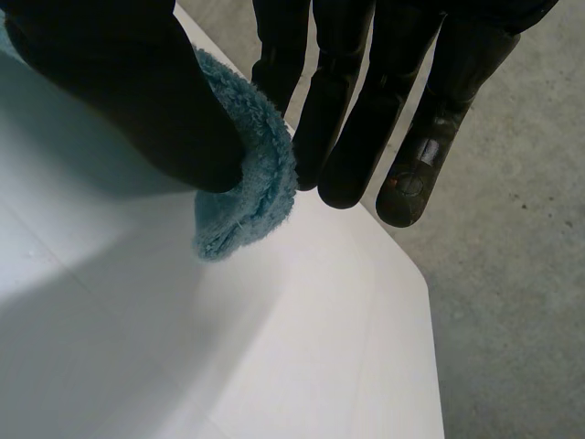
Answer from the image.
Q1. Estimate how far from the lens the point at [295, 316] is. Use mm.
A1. 300 millimeters

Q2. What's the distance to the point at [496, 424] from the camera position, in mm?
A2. 752 millimeters

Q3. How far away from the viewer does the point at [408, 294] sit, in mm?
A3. 551 millimeters

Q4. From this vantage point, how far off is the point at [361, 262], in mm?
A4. 488 millimeters

